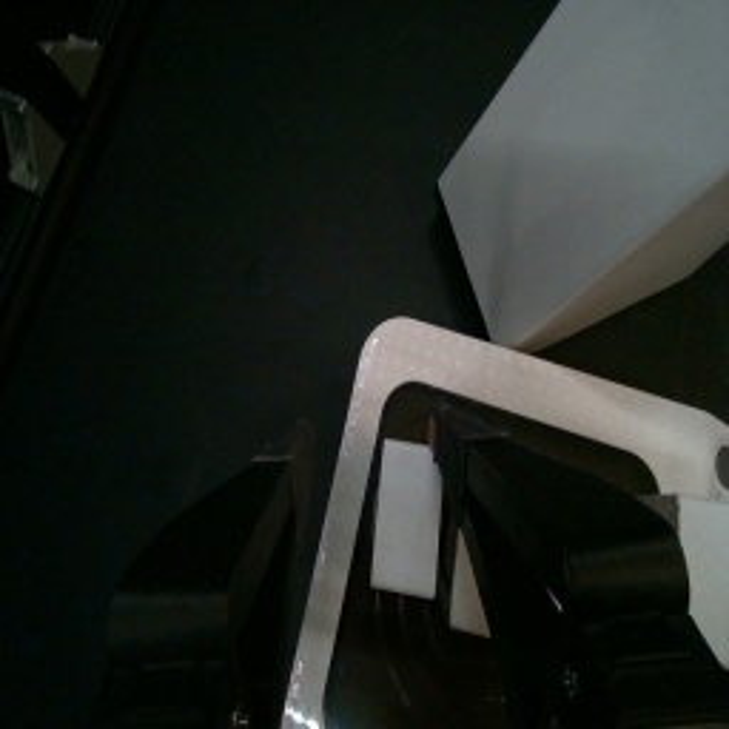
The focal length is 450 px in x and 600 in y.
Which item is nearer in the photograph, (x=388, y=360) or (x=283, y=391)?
(x=388, y=360)

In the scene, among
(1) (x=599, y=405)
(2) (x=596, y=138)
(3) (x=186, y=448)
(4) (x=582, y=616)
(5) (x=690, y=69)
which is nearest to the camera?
(4) (x=582, y=616)

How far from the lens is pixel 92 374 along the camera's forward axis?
237 mm

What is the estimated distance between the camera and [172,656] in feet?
0.226

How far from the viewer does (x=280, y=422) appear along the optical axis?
22.2 cm

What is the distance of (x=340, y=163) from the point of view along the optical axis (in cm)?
24.3

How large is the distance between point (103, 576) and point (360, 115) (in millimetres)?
224

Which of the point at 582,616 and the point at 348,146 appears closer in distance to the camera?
the point at 582,616

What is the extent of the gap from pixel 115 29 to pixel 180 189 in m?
0.084

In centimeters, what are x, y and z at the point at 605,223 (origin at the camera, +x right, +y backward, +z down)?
(8.0, -14.9, -3.7)

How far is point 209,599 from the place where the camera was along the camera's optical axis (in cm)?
7.0

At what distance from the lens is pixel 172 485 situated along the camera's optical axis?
222 mm

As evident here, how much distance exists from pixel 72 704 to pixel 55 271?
16.9cm

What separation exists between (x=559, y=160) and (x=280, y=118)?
6.23 inches

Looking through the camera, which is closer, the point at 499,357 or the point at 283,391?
the point at 499,357

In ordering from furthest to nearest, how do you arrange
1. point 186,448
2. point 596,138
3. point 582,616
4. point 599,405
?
point 186,448, point 599,405, point 596,138, point 582,616

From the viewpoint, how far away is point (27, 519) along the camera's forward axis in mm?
227

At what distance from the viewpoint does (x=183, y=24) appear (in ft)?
0.884

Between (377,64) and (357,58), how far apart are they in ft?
0.039

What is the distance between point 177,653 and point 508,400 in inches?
5.77

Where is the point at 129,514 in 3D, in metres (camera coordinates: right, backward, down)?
(-0.119, -0.222, 0.055)

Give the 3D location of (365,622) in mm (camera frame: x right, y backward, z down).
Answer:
(0, -171, 73)

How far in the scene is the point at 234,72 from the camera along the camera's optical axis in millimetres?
260
